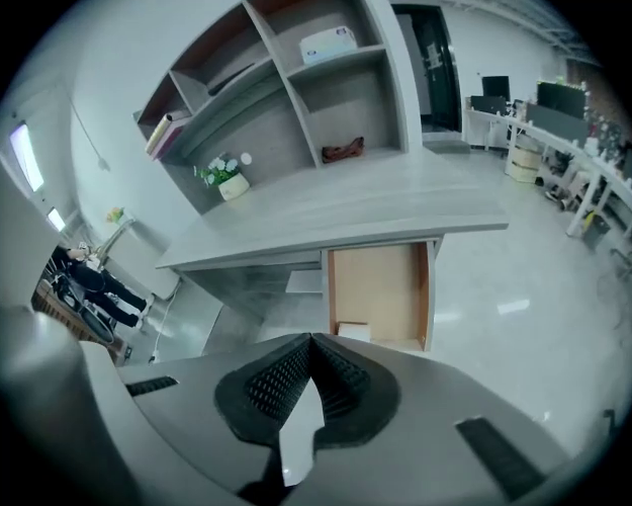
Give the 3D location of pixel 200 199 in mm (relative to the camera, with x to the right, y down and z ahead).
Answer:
(-551, -257, 607)

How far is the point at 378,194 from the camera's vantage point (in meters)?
0.22

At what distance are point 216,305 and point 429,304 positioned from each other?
102.4 cm

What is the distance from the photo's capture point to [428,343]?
19.9 centimetres

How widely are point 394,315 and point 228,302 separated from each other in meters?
0.79

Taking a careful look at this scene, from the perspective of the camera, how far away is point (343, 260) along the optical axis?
307 mm

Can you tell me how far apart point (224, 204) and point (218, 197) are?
145 mm

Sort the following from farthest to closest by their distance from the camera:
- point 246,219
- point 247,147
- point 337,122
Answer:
1. point 247,147
2. point 337,122
3. point 246,219

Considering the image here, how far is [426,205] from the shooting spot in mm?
170

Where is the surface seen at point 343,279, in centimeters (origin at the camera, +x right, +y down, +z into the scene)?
(5.6, 5.5, 30.5)

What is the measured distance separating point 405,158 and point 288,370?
43.1 cm

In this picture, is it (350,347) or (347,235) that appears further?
(347,235)

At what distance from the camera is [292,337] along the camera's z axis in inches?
3.74

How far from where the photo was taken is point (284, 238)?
22.6 cm

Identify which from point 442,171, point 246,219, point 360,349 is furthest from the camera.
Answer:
point 246,219

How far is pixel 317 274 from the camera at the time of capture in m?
0.69

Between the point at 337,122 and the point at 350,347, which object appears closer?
the point at 350,347

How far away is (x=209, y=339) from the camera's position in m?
0.67

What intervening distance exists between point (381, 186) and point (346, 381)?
0.27 metres

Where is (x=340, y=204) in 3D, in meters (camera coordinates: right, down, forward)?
(0.039, -0.077, 0.236)

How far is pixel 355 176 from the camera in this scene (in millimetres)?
297

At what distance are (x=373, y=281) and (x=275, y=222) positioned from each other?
8.55 inches

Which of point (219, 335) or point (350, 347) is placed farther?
point (219, 335)
